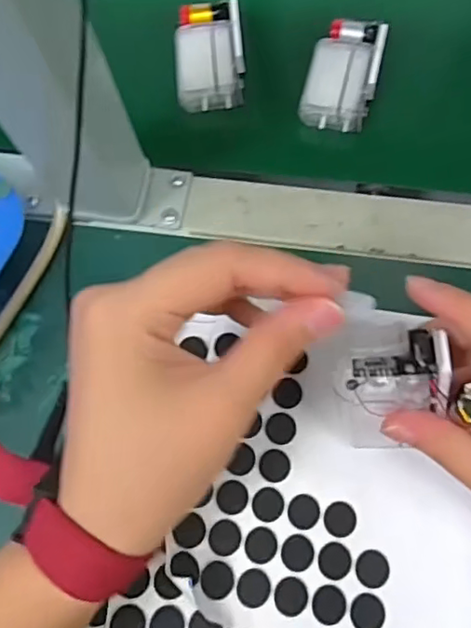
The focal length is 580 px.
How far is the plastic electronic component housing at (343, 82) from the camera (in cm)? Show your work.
Opposite edges: (358, 20), (328, 129)
Actual size ≈ 7.3 cm
Size in the image = √((358 − 328)² + (129 − 20)²) = 113 px
Depth = focal length × actual size ÷ size in the image = 580 × 7.3 ÷ 113 = 37.5 cm
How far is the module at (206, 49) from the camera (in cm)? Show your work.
Opposite edges: (205, 2), (213, 110)
Actual size ≈ 7.1 cm
Size in the image = √((213 − 205)² + (110 − 2)²) = 108 px
Depth = focal length × actual size ÷ size in the image = 580 × 7.1 ÷ 108 = 38.1 cm
